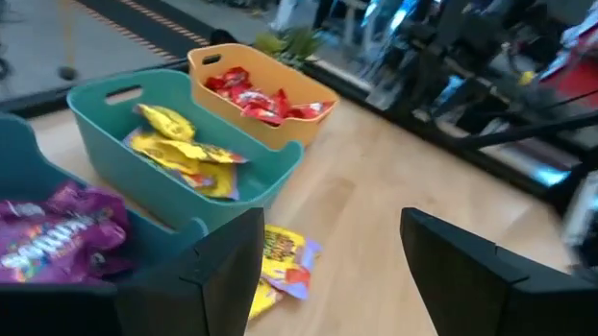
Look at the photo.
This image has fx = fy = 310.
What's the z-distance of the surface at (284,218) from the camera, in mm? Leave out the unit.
360
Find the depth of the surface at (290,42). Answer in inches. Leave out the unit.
23.7
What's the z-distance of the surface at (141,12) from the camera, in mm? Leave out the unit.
2986
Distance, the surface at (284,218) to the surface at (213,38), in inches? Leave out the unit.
19.5
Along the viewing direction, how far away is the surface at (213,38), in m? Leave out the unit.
0.679
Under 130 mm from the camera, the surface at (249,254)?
Yes.
